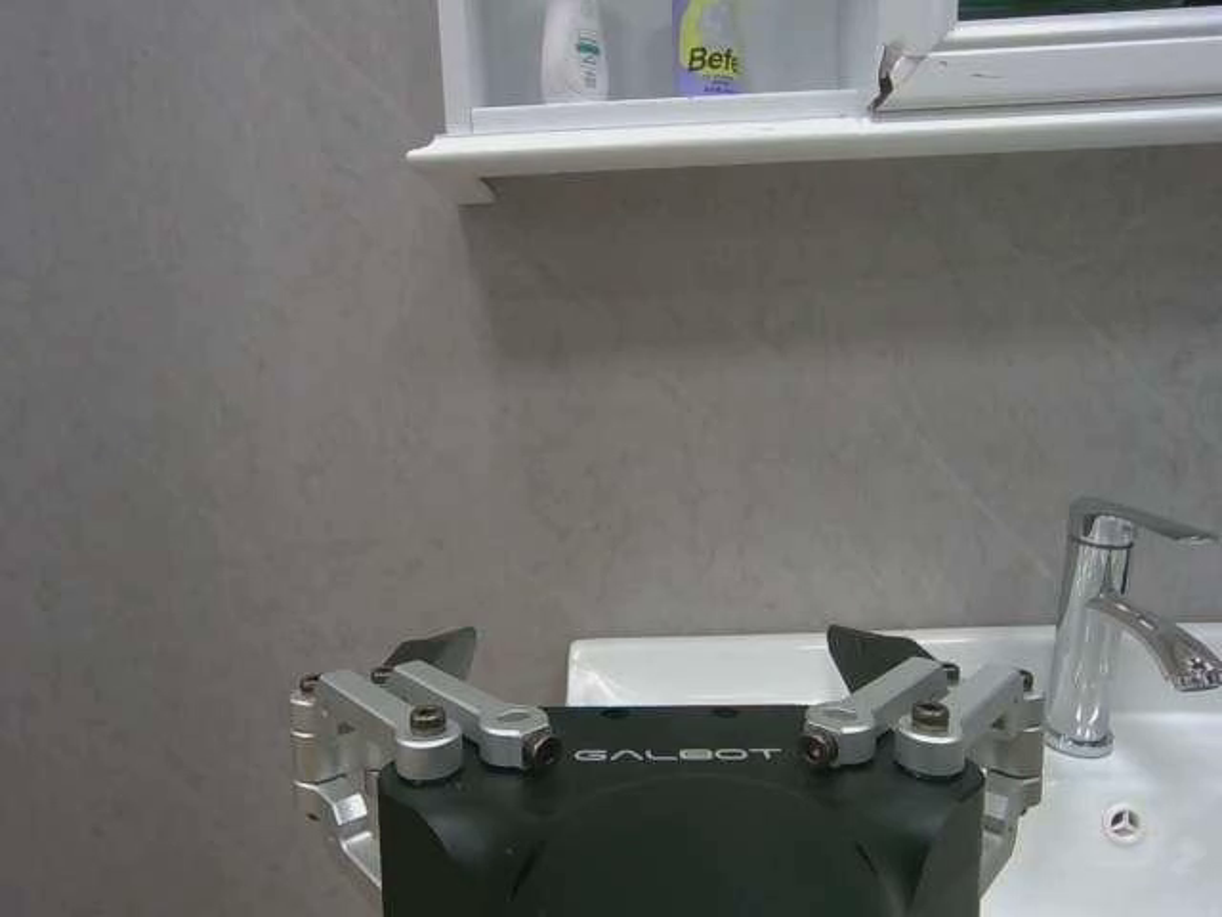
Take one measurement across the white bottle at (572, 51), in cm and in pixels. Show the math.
Actual size ~ 4.1 cm
Endpoints: (543, 51), (604, 51)
Size in the image = 604 - 543 = 61 px
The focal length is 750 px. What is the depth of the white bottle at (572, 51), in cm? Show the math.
Depth = focal length * actual size / size in the image = 750 * 4.1 / 61 = 50.4 cm
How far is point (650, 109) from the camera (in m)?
0.48
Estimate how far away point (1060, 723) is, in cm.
56.6
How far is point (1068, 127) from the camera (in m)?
0.46
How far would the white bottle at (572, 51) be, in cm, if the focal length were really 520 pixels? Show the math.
Depth = focal length * actual size / size in the image = 520 * 4.1 / 61 = 35.0 cm
